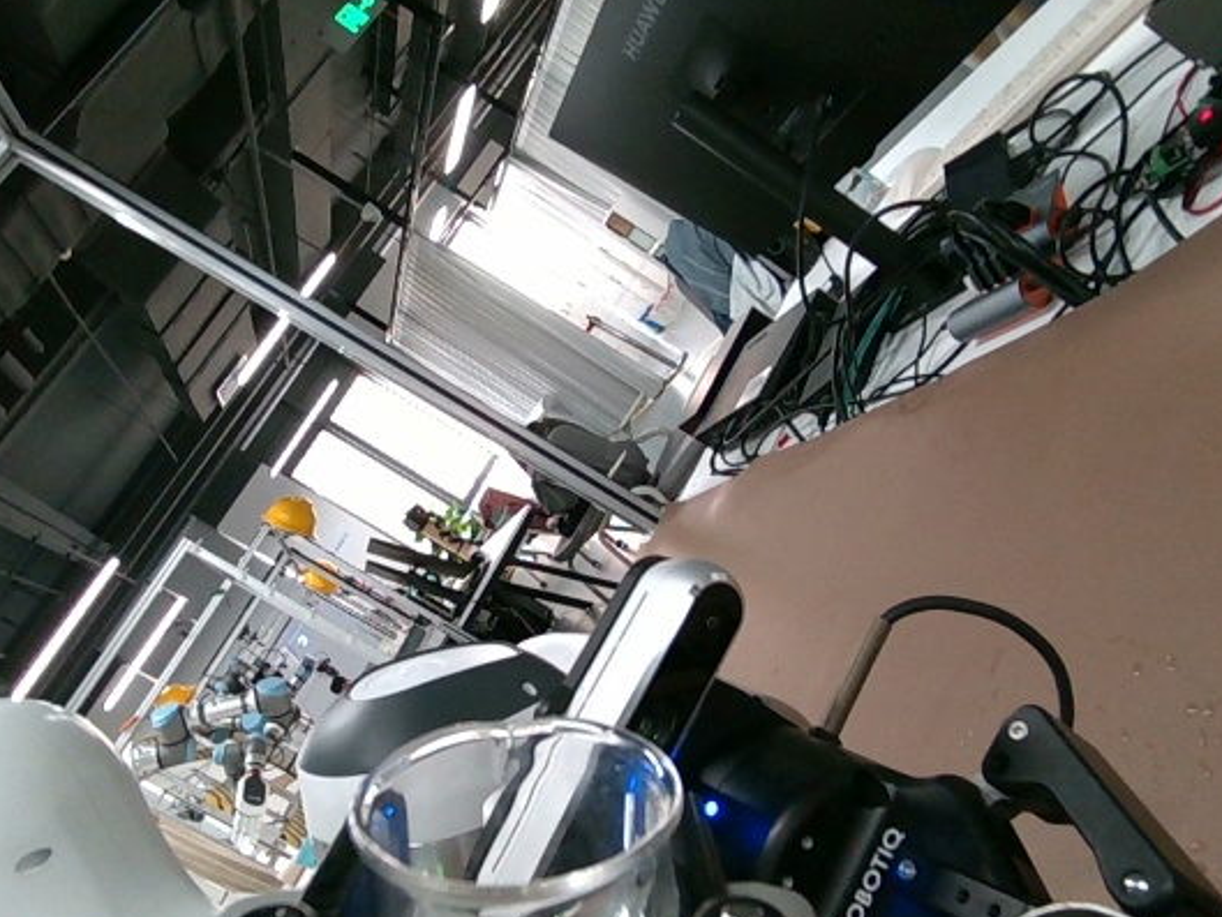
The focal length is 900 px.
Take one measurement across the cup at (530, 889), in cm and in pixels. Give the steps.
Physical size ≈ 4.4 cm
Edge pixels: (379, 889), (675, 889)
Size in pixels = 675 - 379 = 296 px
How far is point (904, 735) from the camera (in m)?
0.551
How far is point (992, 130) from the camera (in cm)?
100.2
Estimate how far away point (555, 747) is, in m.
0.164
